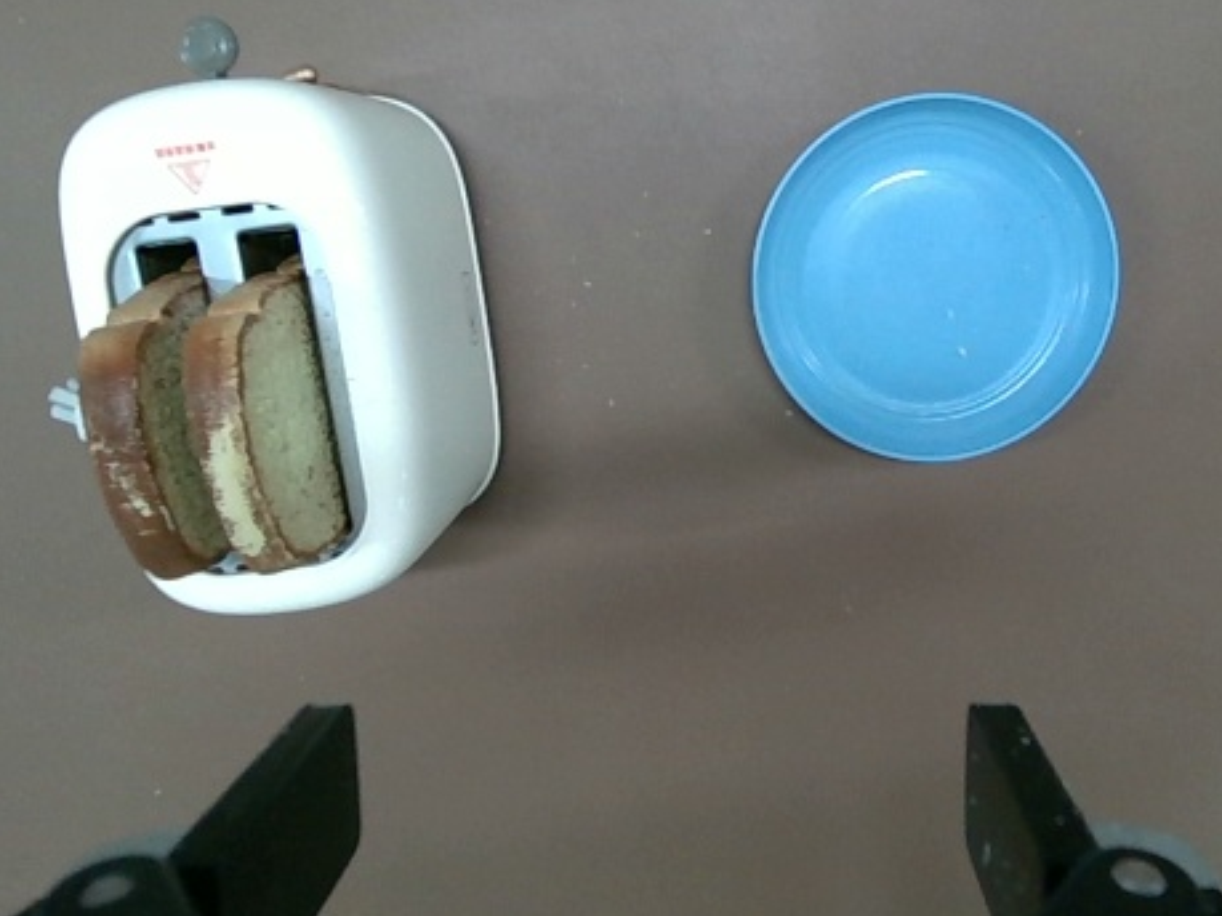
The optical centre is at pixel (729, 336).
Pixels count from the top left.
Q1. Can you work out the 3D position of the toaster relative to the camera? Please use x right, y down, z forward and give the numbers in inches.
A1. [-7.6, -2.5, 16.0]

